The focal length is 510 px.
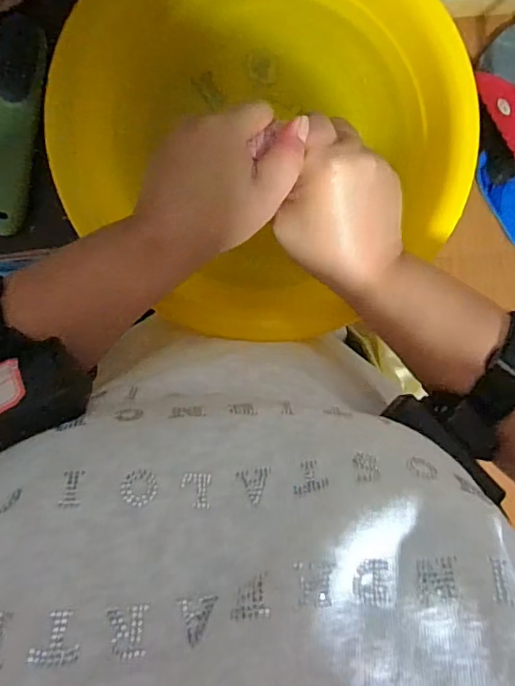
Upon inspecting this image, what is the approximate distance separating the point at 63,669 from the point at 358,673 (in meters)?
0.09

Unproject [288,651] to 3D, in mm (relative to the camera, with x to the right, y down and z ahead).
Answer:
(10, 89, 173)

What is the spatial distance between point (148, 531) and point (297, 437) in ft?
0.22

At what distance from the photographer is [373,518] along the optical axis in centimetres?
19.2

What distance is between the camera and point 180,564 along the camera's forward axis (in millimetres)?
189

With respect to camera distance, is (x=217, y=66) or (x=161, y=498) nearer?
(x=161, y=498)

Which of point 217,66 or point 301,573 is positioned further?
point 217,66

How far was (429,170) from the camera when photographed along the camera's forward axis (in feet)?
1.16

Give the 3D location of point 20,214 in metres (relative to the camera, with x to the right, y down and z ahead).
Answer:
(-0.192, -0.110, 0.413)

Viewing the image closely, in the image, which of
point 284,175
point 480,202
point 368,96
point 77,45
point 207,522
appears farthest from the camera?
point 480,202

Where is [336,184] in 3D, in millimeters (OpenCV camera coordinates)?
(43, -89, 267)

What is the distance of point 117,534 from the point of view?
188mm

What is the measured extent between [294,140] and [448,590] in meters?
0.21

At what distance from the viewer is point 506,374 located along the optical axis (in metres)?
0.27

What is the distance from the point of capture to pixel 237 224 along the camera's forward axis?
25.7cm

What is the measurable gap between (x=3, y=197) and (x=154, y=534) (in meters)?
0.33

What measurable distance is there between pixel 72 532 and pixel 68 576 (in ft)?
0.04

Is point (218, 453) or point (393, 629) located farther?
point (218, 453)

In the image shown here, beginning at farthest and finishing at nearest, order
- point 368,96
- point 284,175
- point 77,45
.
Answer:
1. point 368,96
2. point 77,45
3. point 284,175

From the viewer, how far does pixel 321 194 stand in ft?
0.89

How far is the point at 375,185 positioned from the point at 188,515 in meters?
0.19

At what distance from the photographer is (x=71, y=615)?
0.17 metres

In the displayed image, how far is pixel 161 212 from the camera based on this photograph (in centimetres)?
25.5
